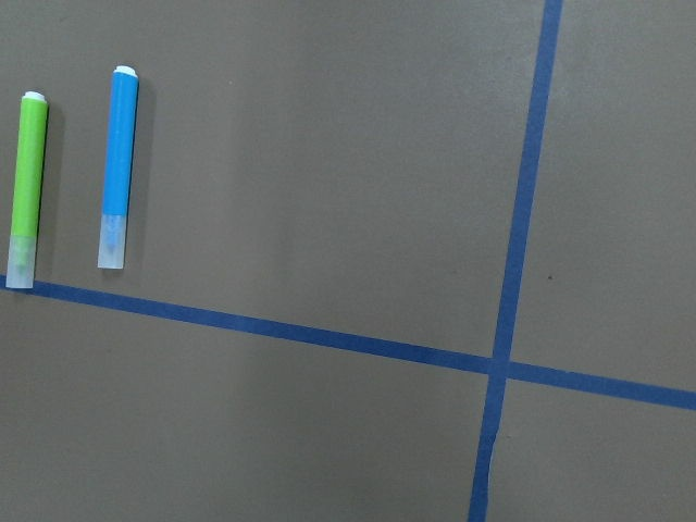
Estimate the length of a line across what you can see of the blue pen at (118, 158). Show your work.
Actual span ≈ 13.2 cm
Edge pixels: (110, 267), (126, 67)
Apparent span = sqrt((126 - 110)^2 + (267 - 67)^2) = 201 px
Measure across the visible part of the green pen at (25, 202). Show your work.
Actual span ≈ 13.1 cm
Edge pixels: (19, 287), (35, 93)
Apparent span = sqrt((35 - 19)^2 + (287 - 93)^2) = 195 px
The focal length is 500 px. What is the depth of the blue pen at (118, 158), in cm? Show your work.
Depth = focal length * actual span / apparent span = 500 * 13.2 / 201 = 32.8 cm
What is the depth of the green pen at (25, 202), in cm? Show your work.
Depth = focal length * actual span / apparent span = 500 * 13.1 / 195 = 33.6 cm
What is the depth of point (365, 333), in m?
0.31
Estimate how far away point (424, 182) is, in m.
0.31
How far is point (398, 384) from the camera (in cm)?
30.3
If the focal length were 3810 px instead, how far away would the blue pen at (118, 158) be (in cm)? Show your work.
Depth = focal length * actual span / apparent span = 3810 * 13.2 / 201 = 250.2 cm
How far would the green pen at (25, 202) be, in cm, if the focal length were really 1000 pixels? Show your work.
Depth = focal length * actual span / apparent span = 1000 * 13.1 / 195 = 67.2 cm
